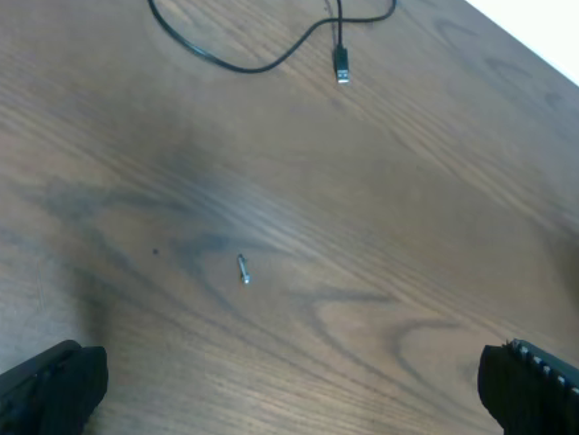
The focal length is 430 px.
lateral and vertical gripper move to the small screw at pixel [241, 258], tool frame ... 4.3 cm left, 12.2 cm down
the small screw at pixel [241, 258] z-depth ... 36.0 cm
